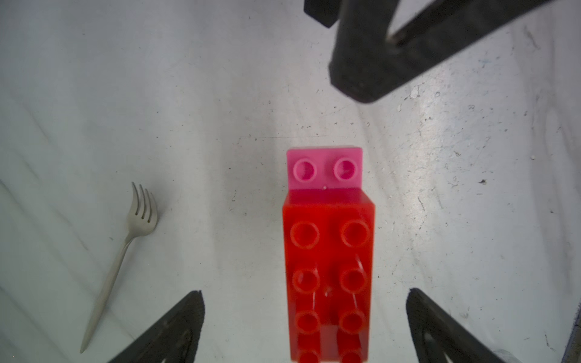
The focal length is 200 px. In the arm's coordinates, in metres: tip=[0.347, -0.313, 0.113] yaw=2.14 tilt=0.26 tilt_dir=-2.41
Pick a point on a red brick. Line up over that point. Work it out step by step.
Red brick: pixel (329, 266)
Where the gripper would land: (300, 297)
Error right in the image ≈ 0.012 m
Error up in the image ≈ 0.026 m
Image right, in the arm's axes = (cos(yaw), sin(yaw)) = (cos(2.14), sin(2.14)) = (-0.539, 0.842)
Image up, in the arm's axes = (-sin(yaw), cos(yaw)) = (-0.842, -0.539)
Move = error right * image right + error up * image up = 0.012 * (-0.539, 0.842) + 0.026 * (-0.842, -0.539) = (-0.028, -0.004) m
New position = tip + move = (0.347, -0.313) + (-0.028, -0.004) = (0.319, -0.317) m
Length of the move = sqrt((-0.028)^2 + (-0.004)^2) = 0.028 m
Lined up to begin with (within 0.02 m)? 0.028 >= 0.02, so no
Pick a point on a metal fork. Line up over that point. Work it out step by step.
Metal fork: pixel (126, 248)
Where the gripper would land: (300, 297)
Error right in the image ≈ -0.163 m
Error up in the image ≈ -0.025 m (measured parallel to the ground, though from here the point appears above the landing spot)
Image right, in the arm's axes = (cos(yaw), sin(yaw)) = (cos(2.14), sin(2.14)) = (-0.539, 0.842)
Image up, in the arm's axes = (-sin(yaw), cos(yaw)) = (-0.842, -0.539)
Move = error right * image right + error up * image up = -0.163 * (-0.539, 0.842) + (-0.025) * (-0.842, -0.539) = (0.109, -0.124) m
New position = tip + move = (0.347, -0.313) + (0.109, -0.124) = (0.456, -0.437) m
Length of the move = sqrt(0.109^2 + (-0.124)^2) = 0.165 m
Lined up to begin with (within 0.02 m)? 0.165 >= 0.02, so no
